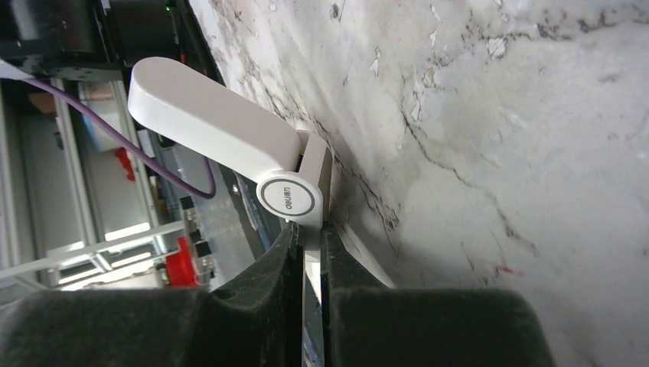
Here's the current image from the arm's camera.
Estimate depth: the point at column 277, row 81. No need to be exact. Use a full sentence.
The estimated depth of the point at column 277, row 81 from the camera is 0.18 metres.
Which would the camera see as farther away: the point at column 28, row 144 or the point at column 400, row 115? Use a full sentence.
As for the point at column 28, row 144 and the point at column 400, row 115, the farther away is the point at column 28, row 144.
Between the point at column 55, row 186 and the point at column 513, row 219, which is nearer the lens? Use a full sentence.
Between the point at column 513, row 219 and the point at column 55, row 186, the one more in the foreground is the point at column 513, row 219.
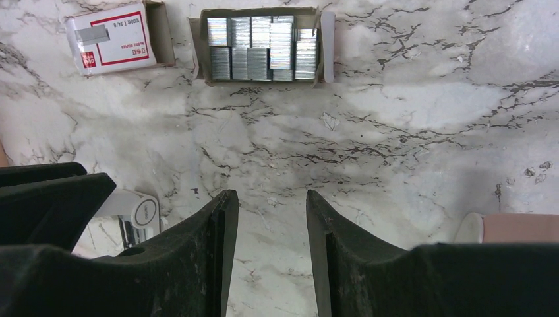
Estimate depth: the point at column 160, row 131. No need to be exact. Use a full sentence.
The estimated depth of the point at column 160, row 131 from the camera is 0.21 metres.
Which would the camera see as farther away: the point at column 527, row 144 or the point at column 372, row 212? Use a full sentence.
As for the point at column 527, row 144 and the point at column 372, row 212, the farther away is the point at column 372, row 212.
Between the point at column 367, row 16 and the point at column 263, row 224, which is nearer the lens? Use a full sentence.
Between the point at column 263, row 224 and the point at column 367, row 16, the one more in the foreground is the point at column 367, row 16.
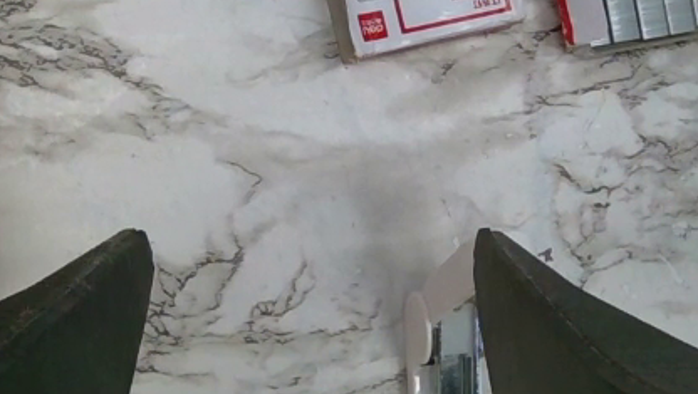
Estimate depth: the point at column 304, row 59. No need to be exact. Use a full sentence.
The estimated depth of the point at column 304, row 59 from the camera is 0.27 metres.
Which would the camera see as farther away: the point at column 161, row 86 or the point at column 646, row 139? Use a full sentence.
As for the point at column 161, row 86 and the point at column 646, row 139, the farther away is the point at column 646, row 139.
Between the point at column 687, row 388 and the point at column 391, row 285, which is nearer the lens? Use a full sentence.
Between the point at column 391, row 285 and the point at column 687, row 388, the one more in the foreground is the point at column 687, row 388.
